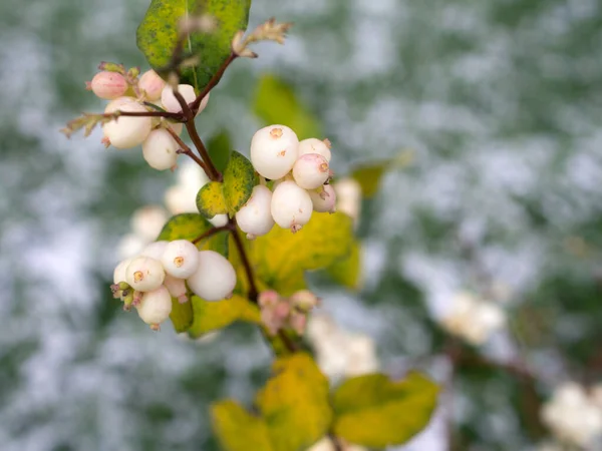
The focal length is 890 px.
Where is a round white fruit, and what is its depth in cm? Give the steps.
Position in the image: (256, 212)
Edges: (250, 238), (263, 185)
Apparent size = √((263 − 250)² + (238 − 185)²) = 55 px
Physical size ≈ 1.2 cm
Distance = focal length × physical size ÷ apparent size = 890 × 1.2 ÷ 55 = 19.4 cm
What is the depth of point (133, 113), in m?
0.184
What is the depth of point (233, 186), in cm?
19.3
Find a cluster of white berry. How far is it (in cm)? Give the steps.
Position in the image: (171, 278)
Edges: (111, 289), (233, 268)
Apparent size = √((233 − 111)² + (289 − 268)²) = 124 px
Physical size ≈ 2.7 cm
Distance = focal length × physical size ÷ apparent size = 890 × 2.7 ÷ 124 = 19.4 cm
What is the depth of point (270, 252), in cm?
25.2
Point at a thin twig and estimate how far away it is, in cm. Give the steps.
Position in the image: (213, 82)
Edges: (192, 109), (235, 53)
Apparent size = √((235 − 192)² + (109 − 53)²) = 71 px
Physical size ≈ 1.5 cm
Distance = focal length × physical size ÷ apparent size = 890 × 1.5 ÷ 71 = 18.8 cm
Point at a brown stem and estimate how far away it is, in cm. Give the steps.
Position in the image: (197, 138)
Edges: (176, 89), (216, 180)
Apparent size = √((216 − 176)² + (180 − 89)²) = 99 px
Physical size ≈ 2.2 cm
Distance = focal length × physical size ÷ apparent size = 890 × 2.2 ÷ 99 = 19.8 cm
